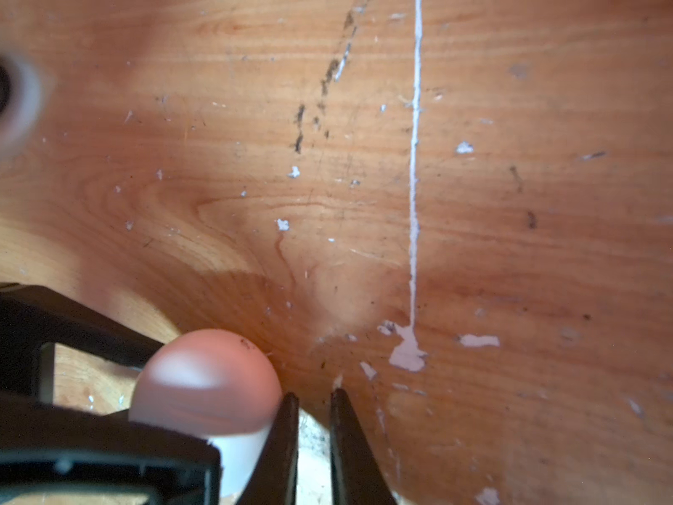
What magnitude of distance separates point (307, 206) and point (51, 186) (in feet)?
0.500

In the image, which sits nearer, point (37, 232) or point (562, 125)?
point (562, 125)

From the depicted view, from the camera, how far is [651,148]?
0.247 feet

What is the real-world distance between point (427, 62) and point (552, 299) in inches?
2.90

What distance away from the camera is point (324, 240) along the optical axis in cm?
9.9

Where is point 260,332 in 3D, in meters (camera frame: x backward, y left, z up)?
(-0.107, 0.030, -0.029)

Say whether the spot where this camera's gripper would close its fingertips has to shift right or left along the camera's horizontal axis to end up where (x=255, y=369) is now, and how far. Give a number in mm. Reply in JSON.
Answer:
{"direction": "left", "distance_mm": 20}

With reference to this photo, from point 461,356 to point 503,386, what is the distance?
0.042 feet

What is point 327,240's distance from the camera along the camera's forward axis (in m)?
0.099

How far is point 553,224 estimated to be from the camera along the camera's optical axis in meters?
0.081

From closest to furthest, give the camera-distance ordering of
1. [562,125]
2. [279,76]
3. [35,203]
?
1. [562,125]
2. [279,76]
3. [35,203]

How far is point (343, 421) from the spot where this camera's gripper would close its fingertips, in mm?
18

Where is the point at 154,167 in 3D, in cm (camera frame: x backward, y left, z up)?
(-12.1, 8.2, 3.6)

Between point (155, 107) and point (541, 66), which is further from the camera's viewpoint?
point (155, 107)

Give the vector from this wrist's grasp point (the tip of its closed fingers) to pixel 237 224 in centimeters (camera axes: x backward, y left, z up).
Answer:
(-1.3, 3.3, 5.9)

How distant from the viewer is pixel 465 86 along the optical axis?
0.086 m

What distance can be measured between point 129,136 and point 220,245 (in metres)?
0.070

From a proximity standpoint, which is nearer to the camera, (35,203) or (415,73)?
(415,73)

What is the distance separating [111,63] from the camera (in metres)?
0.127

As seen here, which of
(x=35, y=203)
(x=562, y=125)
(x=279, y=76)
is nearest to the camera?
(x=562, y=125)

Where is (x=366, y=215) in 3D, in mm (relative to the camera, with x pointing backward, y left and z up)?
(-95, -9, 12)

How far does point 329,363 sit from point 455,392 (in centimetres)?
4.0

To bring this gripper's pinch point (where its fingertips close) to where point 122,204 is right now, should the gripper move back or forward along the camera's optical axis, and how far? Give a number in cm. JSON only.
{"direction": "forward", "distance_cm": 3.1}

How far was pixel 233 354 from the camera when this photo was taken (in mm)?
91

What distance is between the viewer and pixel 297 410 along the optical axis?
88 mm

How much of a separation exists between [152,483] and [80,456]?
19 mm

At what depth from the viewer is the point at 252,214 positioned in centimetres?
10.7
